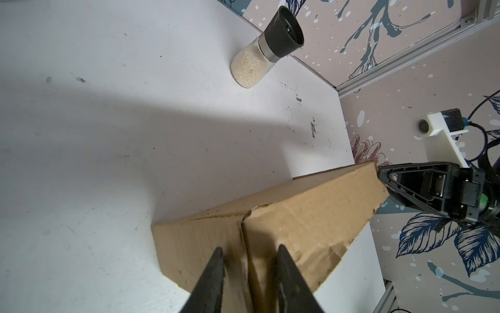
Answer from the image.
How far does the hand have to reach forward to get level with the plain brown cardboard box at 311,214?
Approx. 1.2 in.
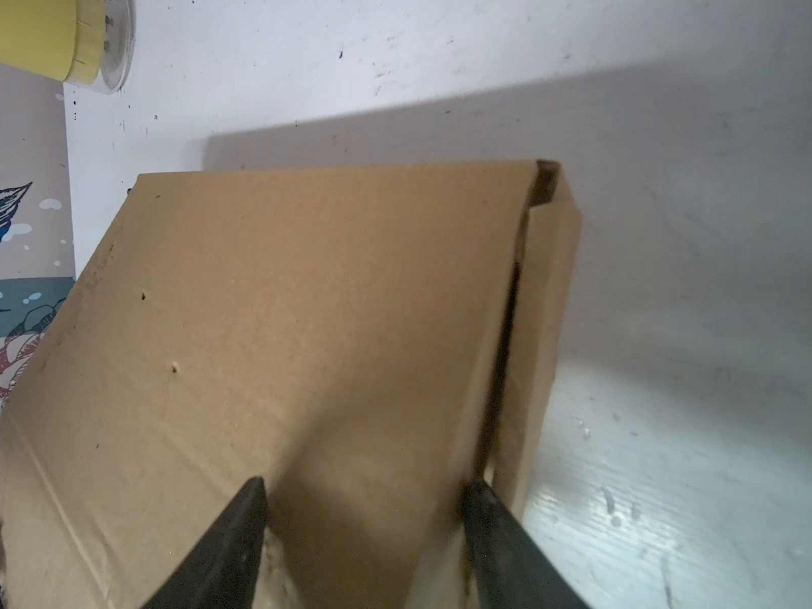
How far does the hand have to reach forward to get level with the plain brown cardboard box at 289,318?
Approx. 1.6 in.
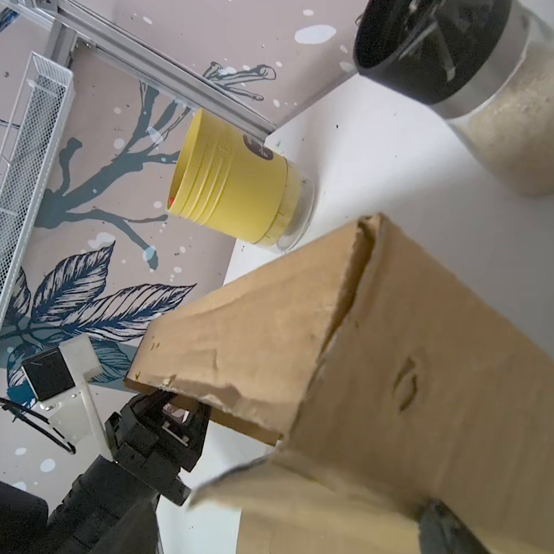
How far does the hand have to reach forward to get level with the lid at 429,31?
Approx. 4.1 in.
